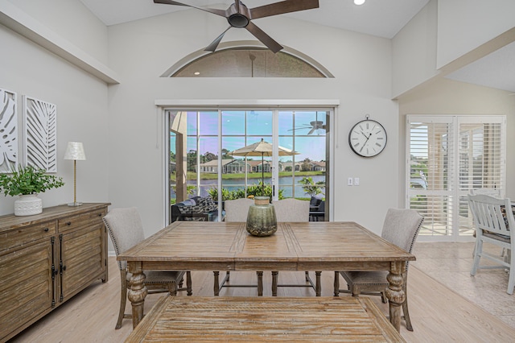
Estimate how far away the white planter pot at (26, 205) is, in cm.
223.3
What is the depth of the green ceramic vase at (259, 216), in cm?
203.5
